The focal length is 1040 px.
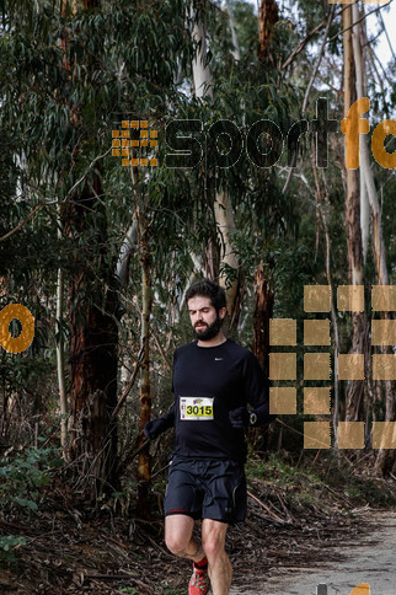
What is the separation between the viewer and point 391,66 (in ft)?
73.1

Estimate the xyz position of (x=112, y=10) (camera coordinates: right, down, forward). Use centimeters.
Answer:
(-74, -250, 909)

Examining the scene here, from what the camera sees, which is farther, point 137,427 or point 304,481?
point 304,481

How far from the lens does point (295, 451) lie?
18.3 meters

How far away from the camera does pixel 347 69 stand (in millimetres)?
19845

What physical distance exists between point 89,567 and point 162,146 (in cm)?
344

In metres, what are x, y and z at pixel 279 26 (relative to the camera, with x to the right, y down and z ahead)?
(1.16, -3.83, 14.72)

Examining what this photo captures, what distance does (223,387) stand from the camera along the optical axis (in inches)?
215

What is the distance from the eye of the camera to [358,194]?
19.6m

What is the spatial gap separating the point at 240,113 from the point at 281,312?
10.6 meters

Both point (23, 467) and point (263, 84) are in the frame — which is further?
point (263, 84)

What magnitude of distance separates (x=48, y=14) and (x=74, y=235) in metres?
2.08

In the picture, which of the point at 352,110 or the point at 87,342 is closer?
the point at 87,342

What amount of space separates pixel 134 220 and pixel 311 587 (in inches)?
140

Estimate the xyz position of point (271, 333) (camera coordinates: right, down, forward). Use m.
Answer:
(1.22, 0.60, 17.16)

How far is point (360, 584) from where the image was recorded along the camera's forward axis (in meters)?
7.30

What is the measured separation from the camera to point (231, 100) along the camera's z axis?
9650 millimetres

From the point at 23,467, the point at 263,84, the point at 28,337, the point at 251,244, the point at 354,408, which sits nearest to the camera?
the point at 23,467

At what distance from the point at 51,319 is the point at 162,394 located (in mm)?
1980

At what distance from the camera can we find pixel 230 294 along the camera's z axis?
14.3 meters

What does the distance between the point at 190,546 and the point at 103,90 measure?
4.40 meters

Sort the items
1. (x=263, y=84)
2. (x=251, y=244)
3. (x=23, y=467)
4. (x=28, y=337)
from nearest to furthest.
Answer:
(x=23, y=467)
(x=28, y=337)
(x=263, y=84)
(x=251, y=244)

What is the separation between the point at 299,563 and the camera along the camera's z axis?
8.59 m
